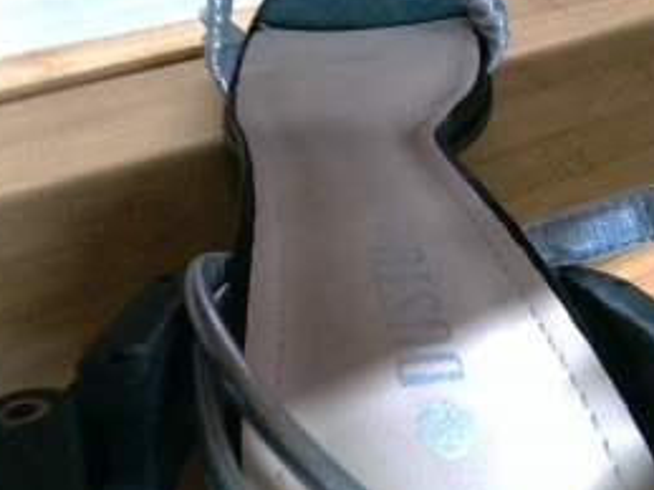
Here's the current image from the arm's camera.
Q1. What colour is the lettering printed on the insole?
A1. The lettering is a silvery grey.

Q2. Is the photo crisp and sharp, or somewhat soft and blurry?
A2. Somewhat soft and blurry

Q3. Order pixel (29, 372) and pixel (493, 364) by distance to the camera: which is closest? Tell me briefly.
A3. Closer: pixel (493, 364)

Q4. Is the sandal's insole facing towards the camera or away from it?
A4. Towards the camera

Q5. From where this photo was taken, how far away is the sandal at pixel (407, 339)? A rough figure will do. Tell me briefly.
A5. Estimated at 0.08 m.

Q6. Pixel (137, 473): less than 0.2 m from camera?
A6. yes

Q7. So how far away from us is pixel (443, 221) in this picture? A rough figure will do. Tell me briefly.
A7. I'd say 0.09 m.

